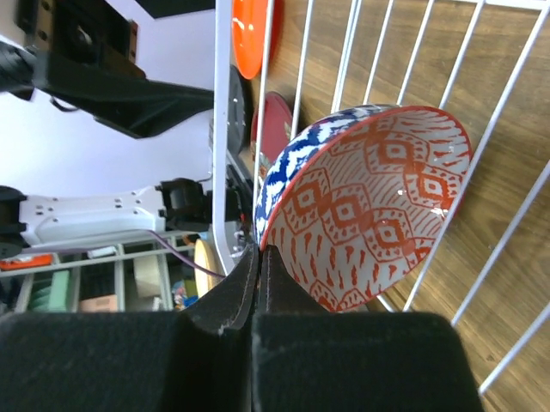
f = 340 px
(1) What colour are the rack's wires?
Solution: White
(2) Let me know the depth of the bowl at (369, 206). Use centimetres.
Solution: 19.5 cm
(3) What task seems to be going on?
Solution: Moving a bowl at a dish rack
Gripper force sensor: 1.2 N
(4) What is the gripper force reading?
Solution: The gripper force sensor reads 1.2 N.
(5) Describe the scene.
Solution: A dark gripper is at the rim of a patterned bowl among the white wires of a rack. The rack is over a wooden surface. Robot arm parts, a pale wall and some blurry coloured items are in the background.
(6) What's the depth of the surface at (519, 150) in this frame in centimetres?
Solution: 16.4 cm
